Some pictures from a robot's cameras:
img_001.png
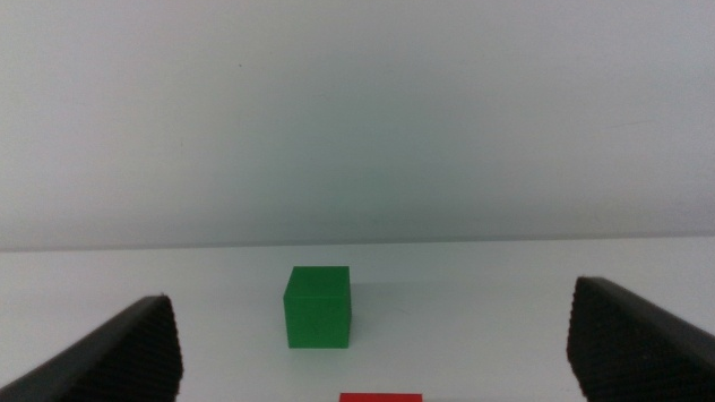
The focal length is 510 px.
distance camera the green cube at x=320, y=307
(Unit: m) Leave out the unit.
0.413
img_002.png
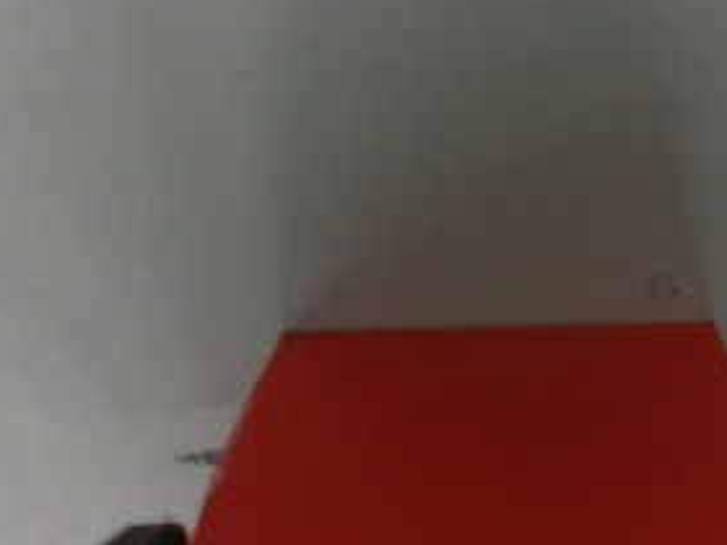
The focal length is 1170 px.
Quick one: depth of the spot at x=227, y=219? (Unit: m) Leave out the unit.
0.138
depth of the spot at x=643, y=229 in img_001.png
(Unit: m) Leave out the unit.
0.669
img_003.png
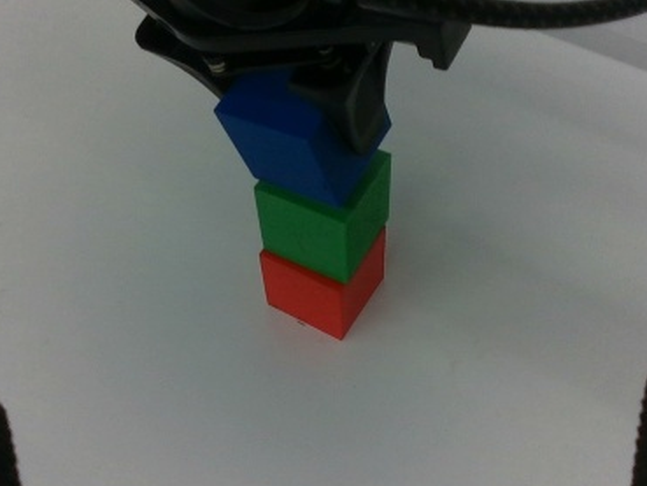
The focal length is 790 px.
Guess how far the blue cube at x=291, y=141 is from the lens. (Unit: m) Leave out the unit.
0.311
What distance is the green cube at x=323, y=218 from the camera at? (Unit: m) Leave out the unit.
0.368
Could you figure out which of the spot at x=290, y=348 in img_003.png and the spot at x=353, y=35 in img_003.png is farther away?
spot at x=290, y=348 in img_003.png
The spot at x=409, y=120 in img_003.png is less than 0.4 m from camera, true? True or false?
False.
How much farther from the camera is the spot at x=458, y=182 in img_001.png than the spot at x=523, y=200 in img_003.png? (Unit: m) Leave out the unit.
0.144
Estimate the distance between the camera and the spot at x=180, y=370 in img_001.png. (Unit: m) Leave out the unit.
0.118
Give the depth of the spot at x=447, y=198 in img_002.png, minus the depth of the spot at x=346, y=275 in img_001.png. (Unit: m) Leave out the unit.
-0.309
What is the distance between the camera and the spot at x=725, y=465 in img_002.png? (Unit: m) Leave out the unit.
0.107
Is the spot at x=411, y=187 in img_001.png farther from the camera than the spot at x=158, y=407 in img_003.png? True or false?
True.
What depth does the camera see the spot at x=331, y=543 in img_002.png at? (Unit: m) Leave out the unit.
0.099
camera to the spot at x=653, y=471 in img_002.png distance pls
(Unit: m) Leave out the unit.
0.107
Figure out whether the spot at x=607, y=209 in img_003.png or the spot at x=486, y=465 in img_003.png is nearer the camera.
spot at x=486, y=465 in img_003.png
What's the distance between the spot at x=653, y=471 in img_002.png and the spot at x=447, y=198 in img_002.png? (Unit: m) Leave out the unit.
0.042
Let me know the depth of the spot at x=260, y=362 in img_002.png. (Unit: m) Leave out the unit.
0.142
